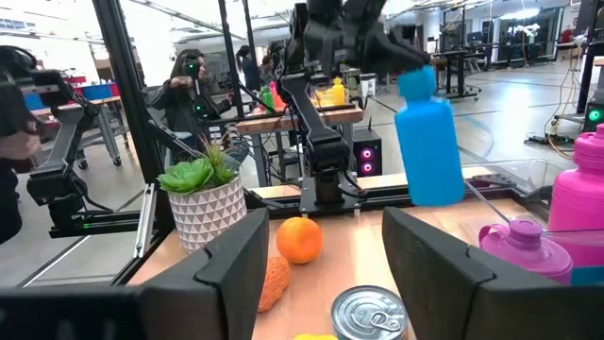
Is point column 370, row 65 less than 160 mm from the camera?

no

What's the 3D distance point column 196, row 264 to point column 370, row 65 in mm? Number only.

390

How much farther from the viewer is point column 485, row 18 than point column 196, row 264 in mm? Number only.

5361

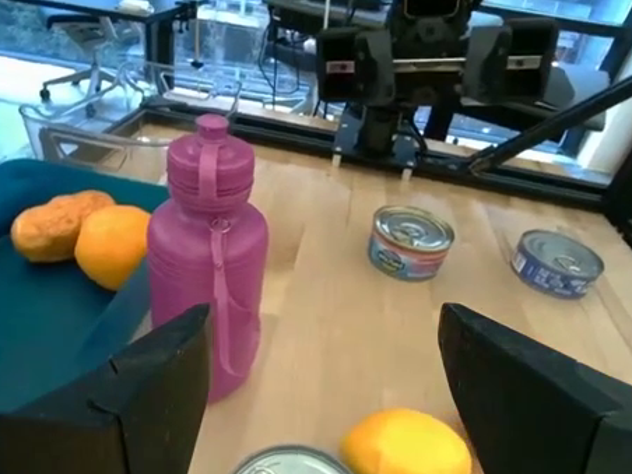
Is point column 295, row 332 less than 700 mm from the camera?

yes

What's the 3D distance point column 408, row 246 to point column 508, row 231 in mm? Number only.

215

How much farther from the viewer is point column 578, row 224 than point column 495, row 52 in mm? Number only.

282

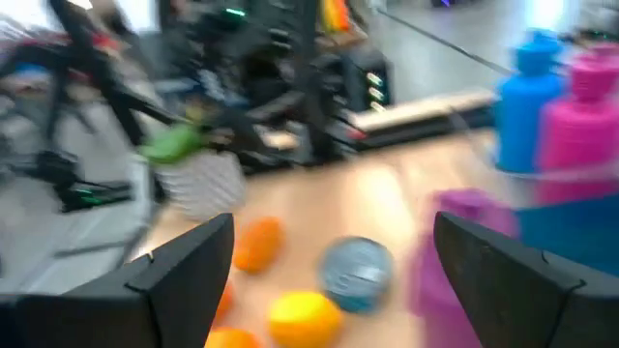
Is point column 490, row 34 less than 2000 mm from the camera?

no

What's the 3D distance point column 482, row 80 to point column 490, row 34 in mm? Number only.

1418

How much farther from the viewer is point column 291, row 176 than point column 165, row 332 in mm? Number only.

570

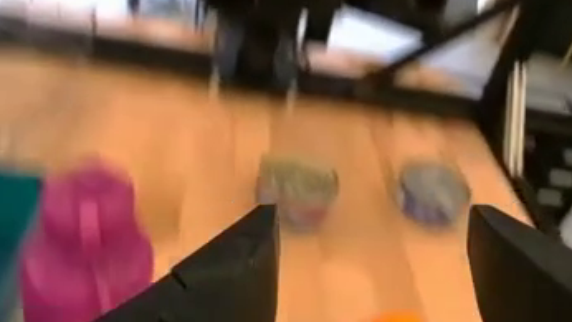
Is point column 27, row 299 less than 200 mm from the camera?

no

What's the 3D distance point column 443, row 225 to point column 42, row 38 in mm? Number only.

574

How much farther from the viewer is point column 357, row 134 than point column 129, row 218 in mm? Number only.

439

